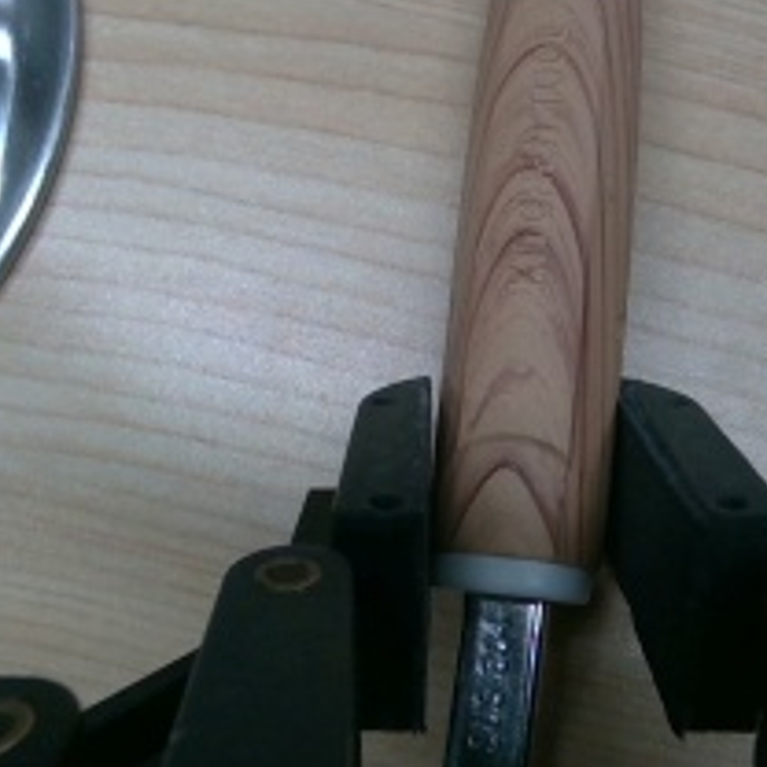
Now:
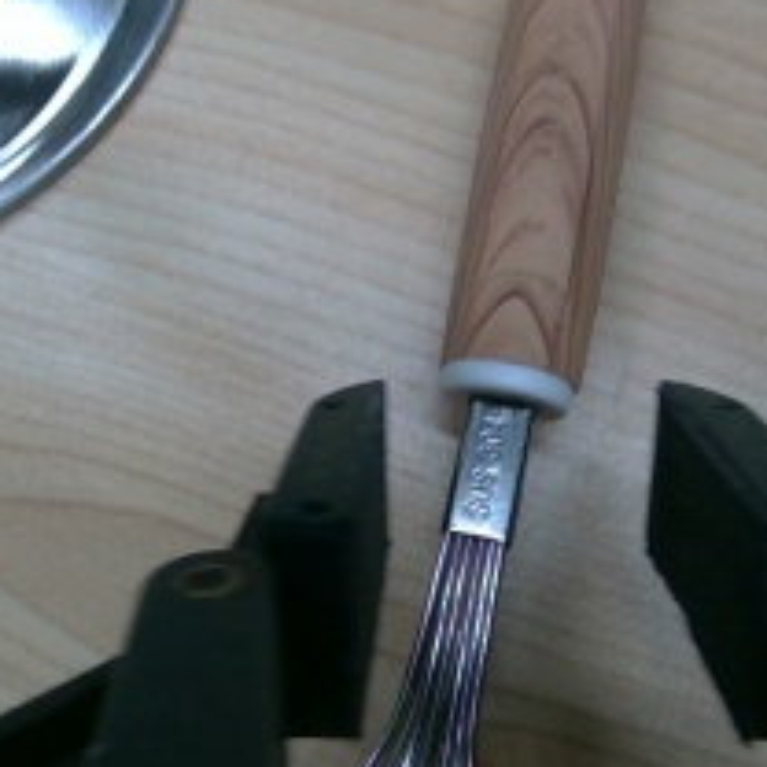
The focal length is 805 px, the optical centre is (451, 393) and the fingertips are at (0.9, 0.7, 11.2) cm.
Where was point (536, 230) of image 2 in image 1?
[523, 378]
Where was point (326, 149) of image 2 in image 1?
[262, 281]
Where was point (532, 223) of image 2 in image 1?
[518, 369]
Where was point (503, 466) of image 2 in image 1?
[513, 675]
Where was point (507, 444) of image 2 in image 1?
[515, 647]
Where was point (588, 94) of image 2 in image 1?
[574, 190]
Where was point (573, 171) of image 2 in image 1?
[563, 294]
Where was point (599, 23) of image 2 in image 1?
[581, 96]
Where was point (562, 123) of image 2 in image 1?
[545, 233]
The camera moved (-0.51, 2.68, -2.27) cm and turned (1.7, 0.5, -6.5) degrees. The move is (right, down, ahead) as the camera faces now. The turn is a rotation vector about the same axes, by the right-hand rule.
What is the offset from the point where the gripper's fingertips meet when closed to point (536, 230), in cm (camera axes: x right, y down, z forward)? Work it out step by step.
Match in image 1: (523, 378)
Lens distortion: small
With the camera's turn undone = (523, 378) rotated by (-1.7, -0.5, 6.5) degrees = (516, 410)
Shift in y = 410 − 230 = 180 px
Pixels from centre = 410 − 393 = 17 px
Depth = (focal length × move down − pixels from centre × move ahead) / shift = (805 × 2.68 − 17 × (-2.27)) / 180 = (2157.4 − (-38.59)) / 180 = 2195.99 / 180 = 12.2 cm
Right of the camera = (x − centre x) × depth / focal length = (536 − 451) × 12.2 / 805 = 1.3 cm
Down from the camera = (y − centre y) × depth / focal length = (230 − 393) × 12.2 / 805 = -2.5 cm
From the fingertips = (right, down, depth) − fingertips = (1.3, -2.5, 12.2) − (0.9, 0.7, 11.2) = (0.4, -3.2, 1.0) cm
Is that point where the fingertips would close? no
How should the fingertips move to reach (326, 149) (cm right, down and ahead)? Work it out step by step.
Match in image 1: (262, 281)
Lens distortion: small
With the camera's turn undone = (262, 281) rotated by (-1.7, -0.5, 6.5) degrees = (268, 284)
Shift in y = 284 − 149 = 135 px
Pixels from centre = 284 − 393 = -109 px
Depth = (focal length × move down − pixels from centre × move ahead) / shift = (805 × 2.68 − (-109) × (-2.27)) / 135 = (2157.4 − 247.43) / 135 = 1909.97 / 135 = 14.1 cm
Right of the camera = (x − centre x) × depth / focal length = (326 − 451) × 14.1 / 805 = -2.2 cm
Down from the camera = (y − centre y) × depth / focal length = (149 − 393) × 14.1 / 805 = -4.3 cm
From the fingertips = (right, down, depth) − fingertips = (-2.2, -4.3, 14.1) − (0.9, 0.7, 11.2) = (-3.1, -5.0, 2.9) cm
Is that point where the fingertips would close? no
